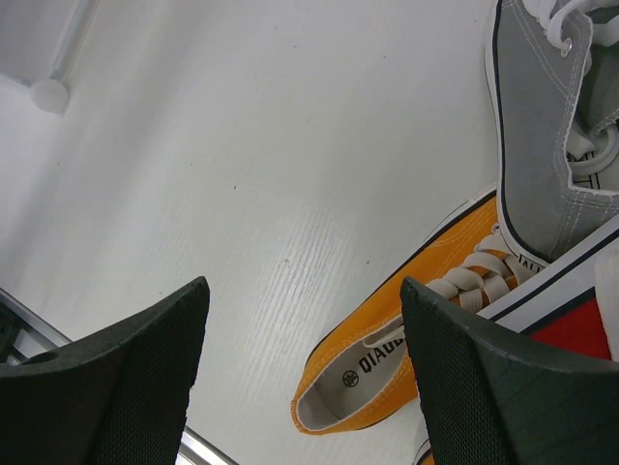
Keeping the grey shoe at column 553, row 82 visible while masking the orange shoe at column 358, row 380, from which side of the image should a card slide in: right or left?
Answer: Left
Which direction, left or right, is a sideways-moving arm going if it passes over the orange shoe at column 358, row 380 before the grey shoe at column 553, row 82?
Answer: Right
